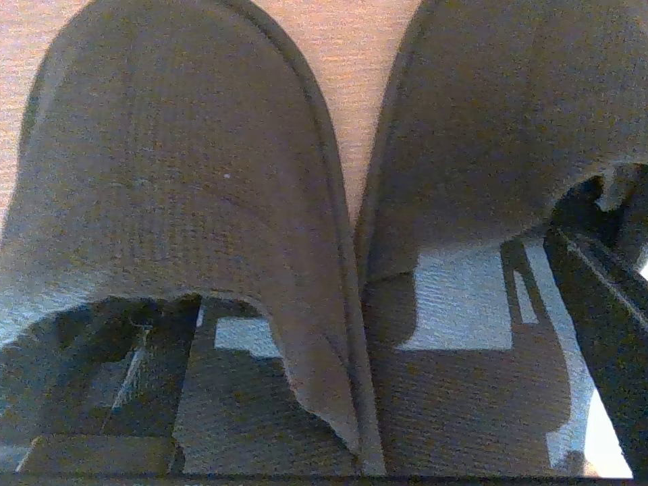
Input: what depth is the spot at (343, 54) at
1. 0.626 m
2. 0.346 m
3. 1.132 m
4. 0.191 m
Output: 4
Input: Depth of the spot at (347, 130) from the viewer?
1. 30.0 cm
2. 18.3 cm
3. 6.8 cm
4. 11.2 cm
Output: 2
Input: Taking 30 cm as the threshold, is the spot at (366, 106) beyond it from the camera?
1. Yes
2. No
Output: 2
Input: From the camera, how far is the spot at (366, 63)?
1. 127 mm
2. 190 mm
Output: 2
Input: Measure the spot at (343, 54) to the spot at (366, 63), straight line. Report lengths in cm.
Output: 1.1 cm.
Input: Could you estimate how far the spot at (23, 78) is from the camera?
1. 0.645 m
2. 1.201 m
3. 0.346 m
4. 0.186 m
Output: 4
